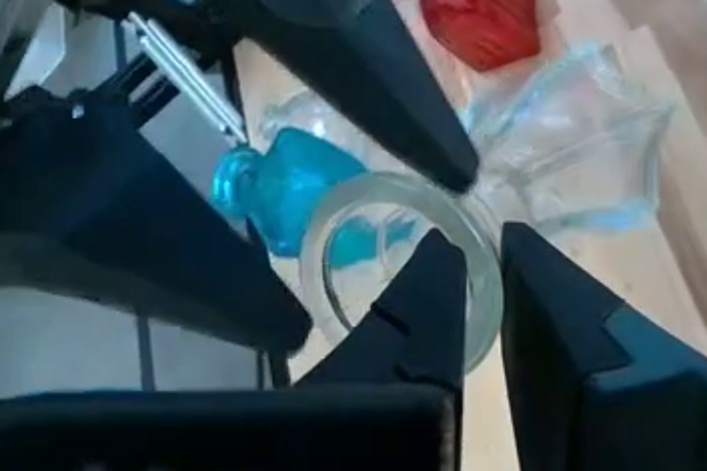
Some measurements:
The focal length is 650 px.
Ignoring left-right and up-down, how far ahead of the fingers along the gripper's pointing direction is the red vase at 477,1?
0.315 m
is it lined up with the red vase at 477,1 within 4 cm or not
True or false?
true
